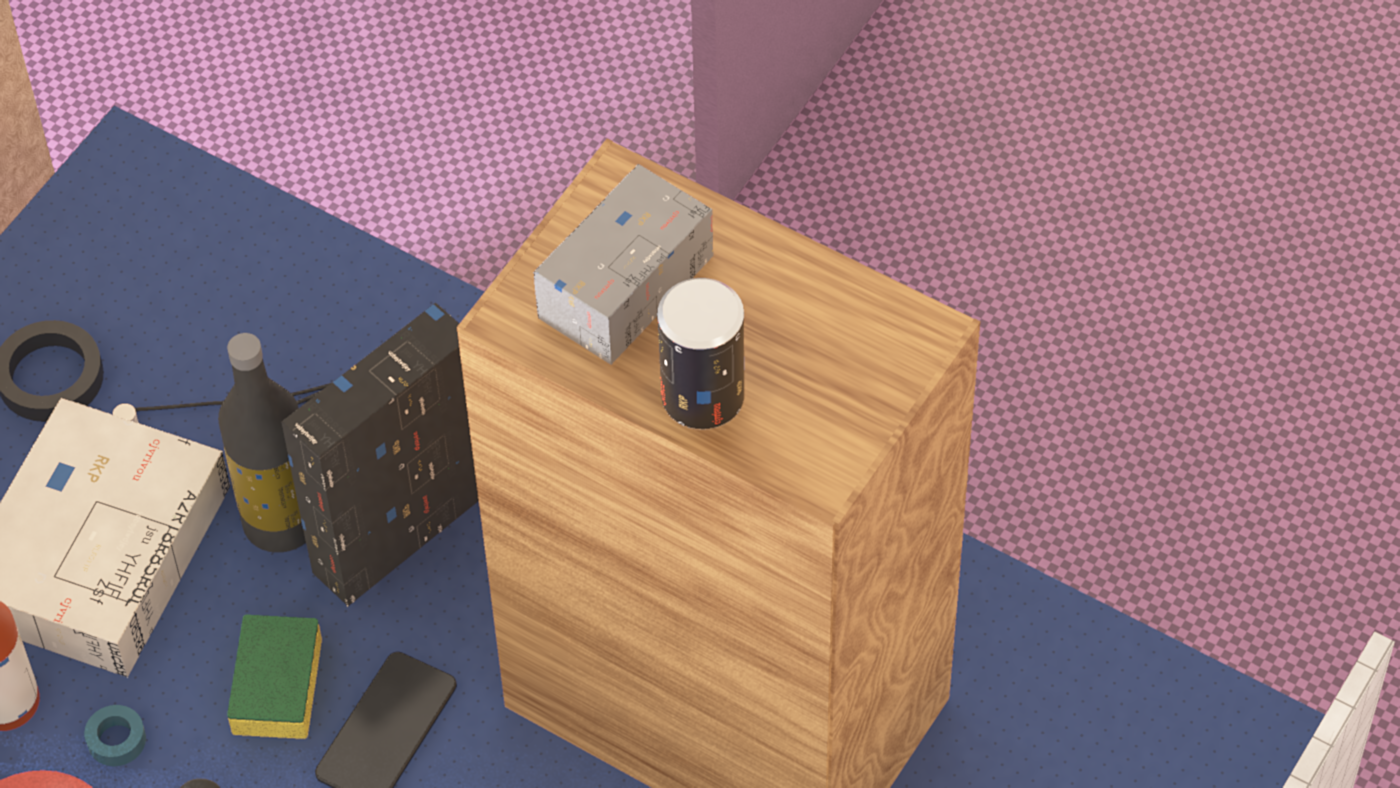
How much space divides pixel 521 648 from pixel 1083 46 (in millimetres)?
1904

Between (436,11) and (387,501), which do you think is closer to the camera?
(387,501)

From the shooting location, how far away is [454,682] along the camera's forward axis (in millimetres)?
3491

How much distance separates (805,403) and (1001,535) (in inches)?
66.36

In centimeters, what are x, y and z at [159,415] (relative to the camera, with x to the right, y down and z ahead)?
(-53.9, 2.1, 367.3)

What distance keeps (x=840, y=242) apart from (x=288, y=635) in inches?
59.51

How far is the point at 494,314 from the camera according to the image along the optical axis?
2970 mm

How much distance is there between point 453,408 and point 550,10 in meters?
1.680

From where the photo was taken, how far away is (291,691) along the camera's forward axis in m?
3.455

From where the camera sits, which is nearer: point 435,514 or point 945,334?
point 945,334

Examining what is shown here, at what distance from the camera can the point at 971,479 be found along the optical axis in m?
4.615

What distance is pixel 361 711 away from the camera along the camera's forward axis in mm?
3475

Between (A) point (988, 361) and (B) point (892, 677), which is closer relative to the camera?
(B) point (892, 677)

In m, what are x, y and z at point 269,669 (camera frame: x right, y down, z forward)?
(-0.405, 0.259, 3.468)

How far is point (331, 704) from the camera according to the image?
3489 millimetres

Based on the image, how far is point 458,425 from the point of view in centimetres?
348.0

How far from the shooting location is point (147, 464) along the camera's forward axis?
356.3 centimetres
